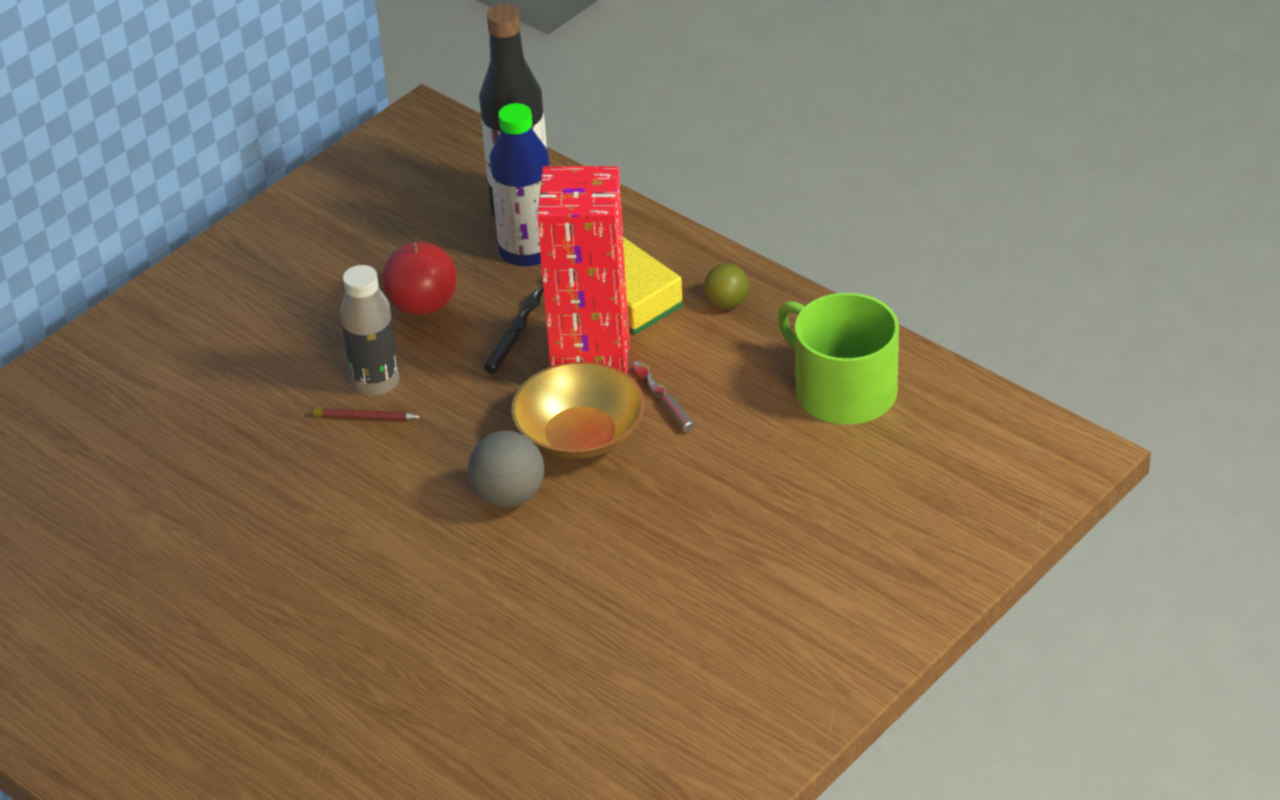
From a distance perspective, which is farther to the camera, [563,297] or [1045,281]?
[1045,281]

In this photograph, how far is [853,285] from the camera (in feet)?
13.362

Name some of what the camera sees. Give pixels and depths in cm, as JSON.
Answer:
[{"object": "mug", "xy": [844, 356], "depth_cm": 257.7}]

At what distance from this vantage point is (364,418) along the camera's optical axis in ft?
8.354

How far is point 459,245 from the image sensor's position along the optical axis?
2.727 metres

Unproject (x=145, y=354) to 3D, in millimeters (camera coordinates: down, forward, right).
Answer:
(-43, 2630, -463)

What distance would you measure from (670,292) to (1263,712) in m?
1.206

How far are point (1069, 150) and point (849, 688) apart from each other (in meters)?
2.146

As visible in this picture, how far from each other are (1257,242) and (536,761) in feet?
7.110

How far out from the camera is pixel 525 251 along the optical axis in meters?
2.686

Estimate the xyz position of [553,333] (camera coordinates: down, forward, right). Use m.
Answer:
(-0.060, 2.523, -0.078)

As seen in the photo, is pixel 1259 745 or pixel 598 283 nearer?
pixel 598 283

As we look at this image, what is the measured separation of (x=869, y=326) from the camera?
100.24 inches

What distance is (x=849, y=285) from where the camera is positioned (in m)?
4.073

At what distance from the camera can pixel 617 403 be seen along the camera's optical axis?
253.2cm

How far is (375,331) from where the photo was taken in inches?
99.33

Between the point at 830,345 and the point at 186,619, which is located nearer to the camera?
the point at 186,619

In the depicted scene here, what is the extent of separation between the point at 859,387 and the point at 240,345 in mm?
589
